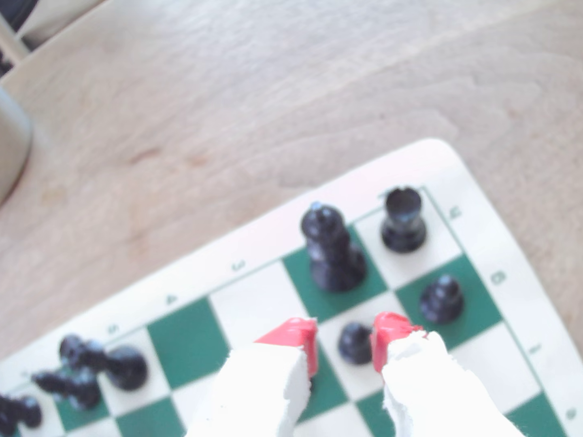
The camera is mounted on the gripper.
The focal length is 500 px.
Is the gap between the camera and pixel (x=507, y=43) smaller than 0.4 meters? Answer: yes
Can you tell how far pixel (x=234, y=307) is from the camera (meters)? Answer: 0.228 meters
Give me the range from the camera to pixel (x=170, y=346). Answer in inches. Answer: 8.9 inches
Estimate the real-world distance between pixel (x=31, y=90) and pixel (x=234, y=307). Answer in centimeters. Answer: 26.0 centimeters
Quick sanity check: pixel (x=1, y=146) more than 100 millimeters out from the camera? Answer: yes
